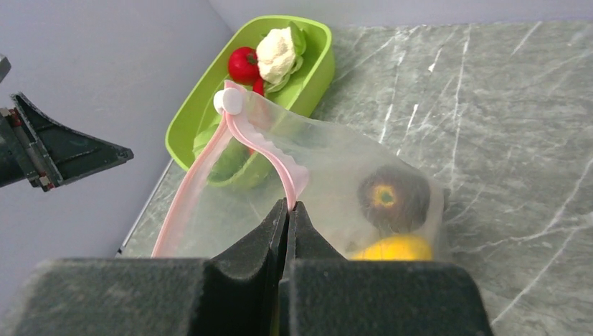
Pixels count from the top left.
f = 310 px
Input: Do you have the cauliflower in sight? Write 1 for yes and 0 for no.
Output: 1
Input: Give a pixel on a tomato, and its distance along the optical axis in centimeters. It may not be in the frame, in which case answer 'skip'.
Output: column 244, row 63, 65 centimeters
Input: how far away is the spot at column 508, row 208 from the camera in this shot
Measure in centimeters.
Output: About 37 centimeters.
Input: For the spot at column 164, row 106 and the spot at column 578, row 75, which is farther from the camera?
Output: The spot at column 164, row 106.
